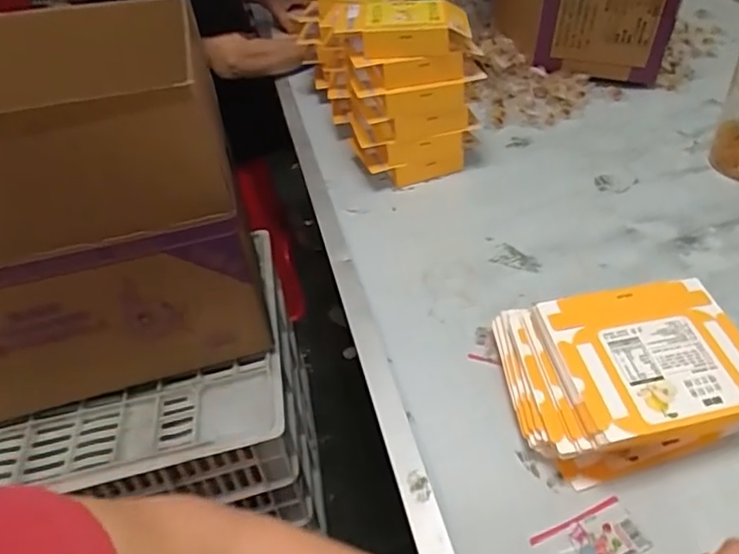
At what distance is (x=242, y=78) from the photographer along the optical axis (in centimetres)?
103.5

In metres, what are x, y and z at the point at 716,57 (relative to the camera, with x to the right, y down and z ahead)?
(0.688, -0.435, 1.038)

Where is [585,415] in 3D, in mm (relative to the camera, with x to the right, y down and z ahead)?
(170, 108, 449)

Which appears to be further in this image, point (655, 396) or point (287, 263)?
point (287, 263)

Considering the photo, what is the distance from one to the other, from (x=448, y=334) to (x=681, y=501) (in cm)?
25.5

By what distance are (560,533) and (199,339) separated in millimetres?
556

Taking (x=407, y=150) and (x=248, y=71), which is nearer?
(x=407, y=150)

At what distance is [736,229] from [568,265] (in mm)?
229

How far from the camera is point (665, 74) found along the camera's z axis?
0.957m

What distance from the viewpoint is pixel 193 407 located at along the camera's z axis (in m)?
0.856

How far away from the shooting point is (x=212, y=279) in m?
0.777

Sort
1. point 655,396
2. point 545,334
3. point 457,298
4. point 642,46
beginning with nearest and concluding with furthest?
point 655,396 → point 545,334 → point 457,298 → point 642,46

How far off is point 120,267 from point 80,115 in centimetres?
19.1

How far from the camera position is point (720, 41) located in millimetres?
1070

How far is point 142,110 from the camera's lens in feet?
2.005

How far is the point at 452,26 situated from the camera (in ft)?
2.212

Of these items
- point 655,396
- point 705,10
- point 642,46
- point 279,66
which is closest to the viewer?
point 655,396

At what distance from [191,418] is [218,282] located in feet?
0.649

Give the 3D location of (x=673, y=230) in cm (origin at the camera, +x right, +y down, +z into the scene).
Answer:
(37.7, -5.7, 67.6)

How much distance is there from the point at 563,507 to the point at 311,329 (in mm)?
1012

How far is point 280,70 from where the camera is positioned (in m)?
1.043

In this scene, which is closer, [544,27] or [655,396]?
[655,396]

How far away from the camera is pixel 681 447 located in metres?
0.475
